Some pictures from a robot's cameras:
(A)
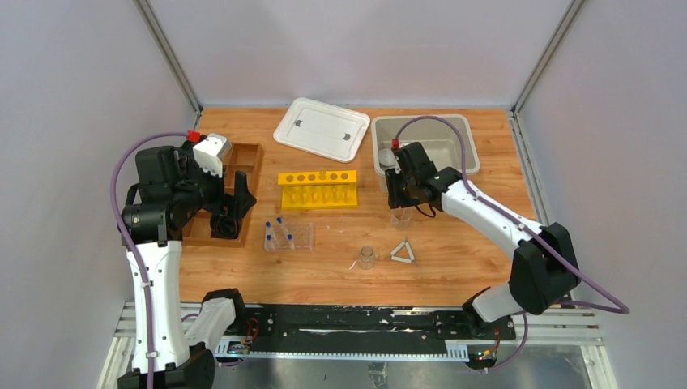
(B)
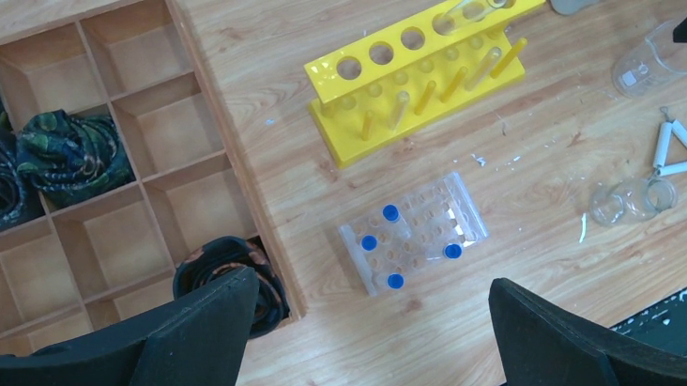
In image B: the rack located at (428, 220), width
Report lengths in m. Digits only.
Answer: 0.072
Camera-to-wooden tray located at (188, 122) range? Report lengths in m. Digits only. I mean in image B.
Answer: 0.420
